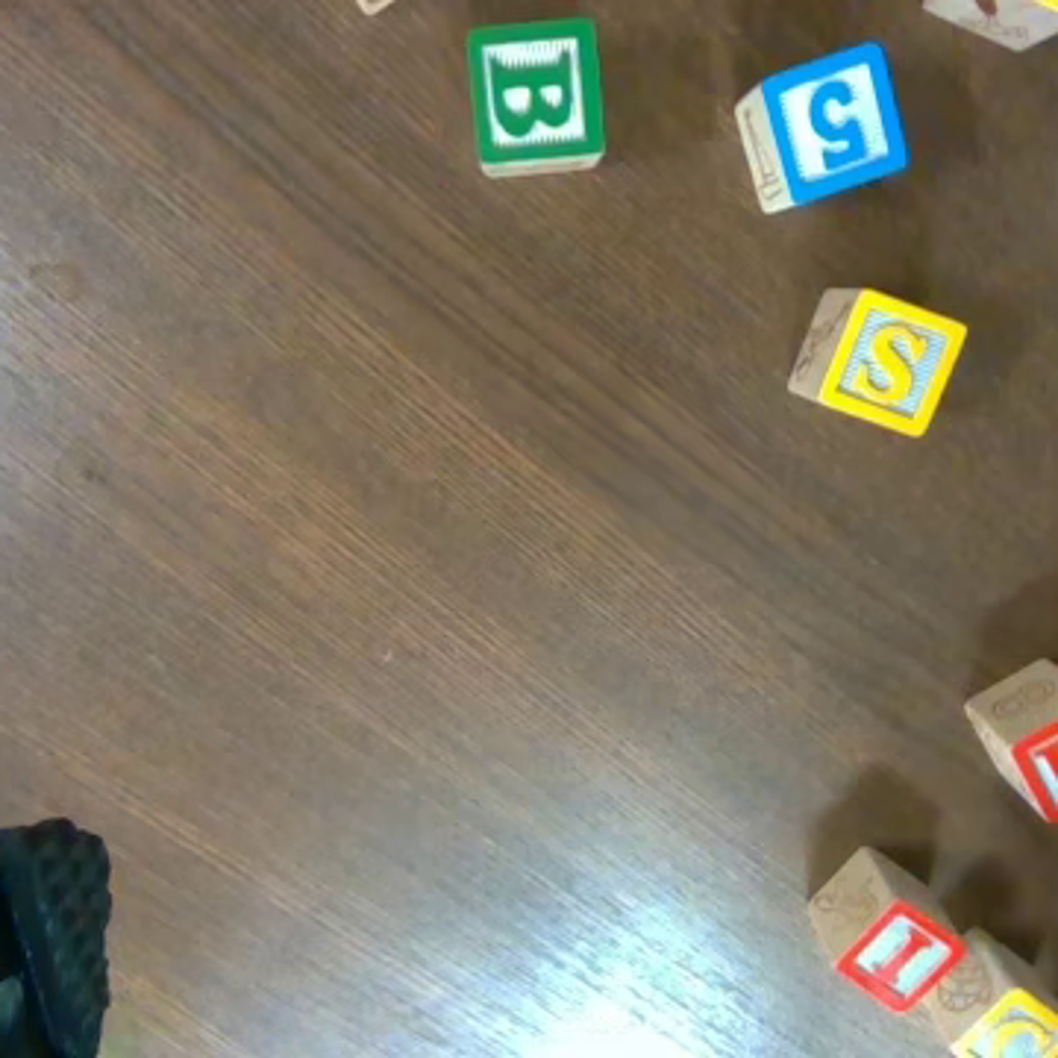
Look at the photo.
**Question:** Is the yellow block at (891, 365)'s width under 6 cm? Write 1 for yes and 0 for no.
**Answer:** 1

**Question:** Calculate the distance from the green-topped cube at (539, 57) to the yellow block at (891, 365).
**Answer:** 11.3 cm

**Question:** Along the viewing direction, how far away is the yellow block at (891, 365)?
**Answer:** 24.1 cm

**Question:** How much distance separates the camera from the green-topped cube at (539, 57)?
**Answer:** 22.0 cm

